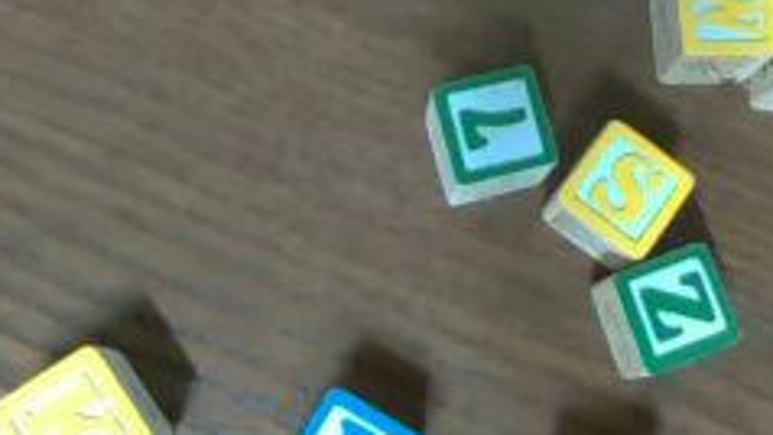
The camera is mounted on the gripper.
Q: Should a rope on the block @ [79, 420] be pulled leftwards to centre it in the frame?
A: no
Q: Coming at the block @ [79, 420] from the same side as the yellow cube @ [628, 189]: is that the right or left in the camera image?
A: right
